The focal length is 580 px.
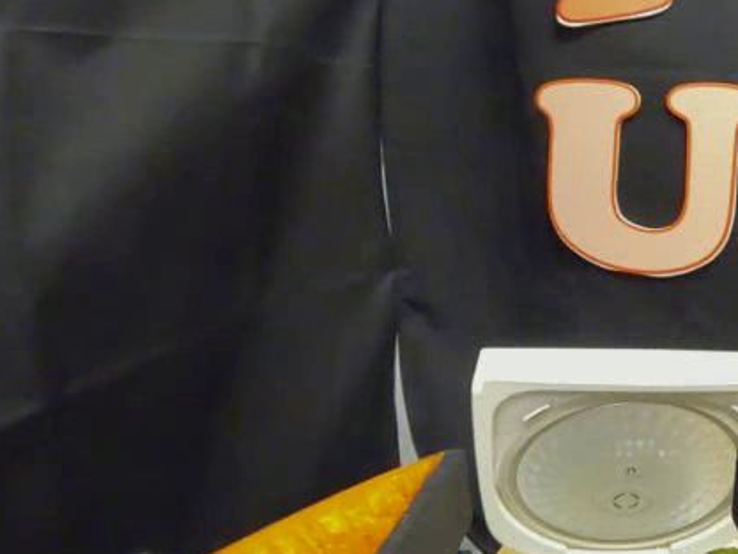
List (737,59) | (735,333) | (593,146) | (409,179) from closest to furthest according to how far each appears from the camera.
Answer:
1. (737,59)
2. (735,333)
3. (593,146)
4. (409,179)

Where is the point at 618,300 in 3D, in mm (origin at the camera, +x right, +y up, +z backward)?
(369, -44, -786)

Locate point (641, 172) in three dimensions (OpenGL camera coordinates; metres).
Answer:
(0.382, 0.169, -0.721)

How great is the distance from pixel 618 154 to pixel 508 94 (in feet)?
0.740

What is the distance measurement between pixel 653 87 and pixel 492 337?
55.2cm

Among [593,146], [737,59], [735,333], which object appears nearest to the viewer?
[737,59]

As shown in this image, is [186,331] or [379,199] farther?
[379,199]

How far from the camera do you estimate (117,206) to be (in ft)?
2.052

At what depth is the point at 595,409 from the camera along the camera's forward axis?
36.8 centimetres

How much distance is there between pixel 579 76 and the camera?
0.753m

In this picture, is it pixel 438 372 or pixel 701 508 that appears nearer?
pixel 701 508

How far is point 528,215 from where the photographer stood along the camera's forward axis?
0.882 meters

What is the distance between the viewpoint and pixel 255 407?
81.3cm

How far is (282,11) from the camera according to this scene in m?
0.777

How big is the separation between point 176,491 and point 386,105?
77.6 cm

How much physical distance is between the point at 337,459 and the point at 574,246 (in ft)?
1.868

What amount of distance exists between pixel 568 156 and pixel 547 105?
0.098 m

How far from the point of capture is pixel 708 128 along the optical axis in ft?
2.096

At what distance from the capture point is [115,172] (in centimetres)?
61.8

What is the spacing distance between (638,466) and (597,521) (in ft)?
0.303

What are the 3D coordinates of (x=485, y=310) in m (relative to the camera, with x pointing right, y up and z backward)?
(0.202, -0.067, -0.975)

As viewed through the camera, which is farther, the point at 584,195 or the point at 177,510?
the point at 584,195

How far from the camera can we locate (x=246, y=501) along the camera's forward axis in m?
0.796
